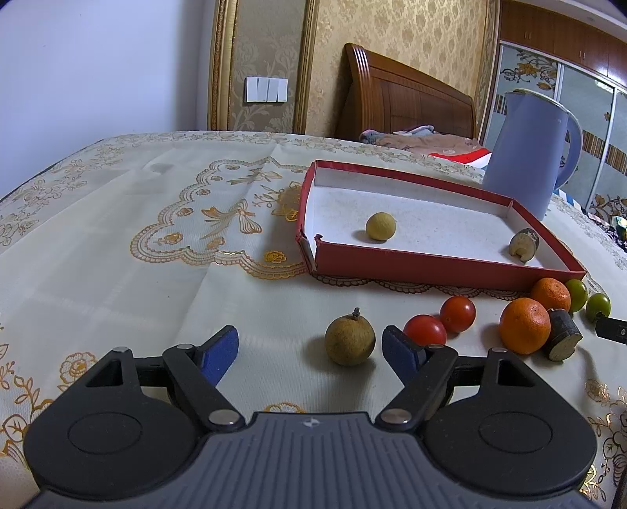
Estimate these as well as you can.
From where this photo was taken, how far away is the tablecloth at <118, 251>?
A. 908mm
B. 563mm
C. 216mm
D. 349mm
C
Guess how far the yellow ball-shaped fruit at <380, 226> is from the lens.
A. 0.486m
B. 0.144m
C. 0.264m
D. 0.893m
C
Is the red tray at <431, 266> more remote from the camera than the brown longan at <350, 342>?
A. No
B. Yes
B
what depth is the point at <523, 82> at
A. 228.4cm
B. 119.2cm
A
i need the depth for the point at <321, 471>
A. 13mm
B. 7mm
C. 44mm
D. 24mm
C
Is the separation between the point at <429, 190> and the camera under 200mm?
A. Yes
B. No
B
